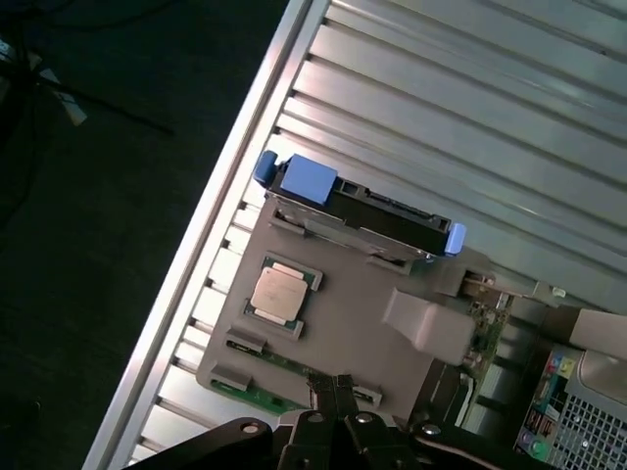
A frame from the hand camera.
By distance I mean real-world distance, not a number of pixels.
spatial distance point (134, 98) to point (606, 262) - 132.2 cm
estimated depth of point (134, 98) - 124.5 cm
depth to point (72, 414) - 116.9 cm
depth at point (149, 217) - 120.9 cm
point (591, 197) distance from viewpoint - 36.5 cm
